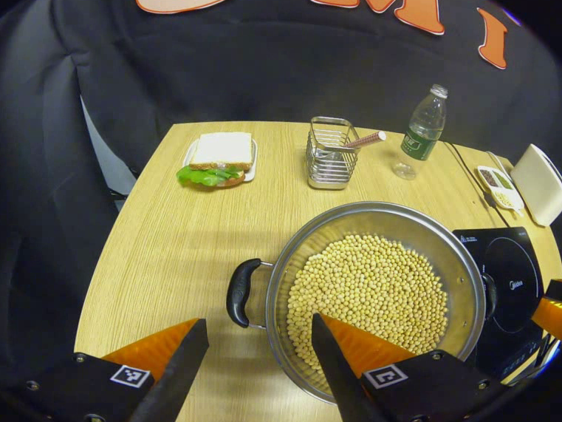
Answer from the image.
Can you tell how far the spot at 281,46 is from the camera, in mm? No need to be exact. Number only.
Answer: 450
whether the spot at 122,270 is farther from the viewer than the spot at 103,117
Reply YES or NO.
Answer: NO.
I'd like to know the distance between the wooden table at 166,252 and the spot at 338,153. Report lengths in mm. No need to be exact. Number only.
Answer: 327
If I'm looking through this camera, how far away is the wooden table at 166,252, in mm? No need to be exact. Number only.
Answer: 316
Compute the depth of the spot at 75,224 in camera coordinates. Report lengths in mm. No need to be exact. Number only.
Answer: 478
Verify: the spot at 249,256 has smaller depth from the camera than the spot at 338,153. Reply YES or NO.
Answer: YES.
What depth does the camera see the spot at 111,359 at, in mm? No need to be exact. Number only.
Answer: 68
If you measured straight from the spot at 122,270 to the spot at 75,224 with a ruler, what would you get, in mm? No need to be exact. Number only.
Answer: 396
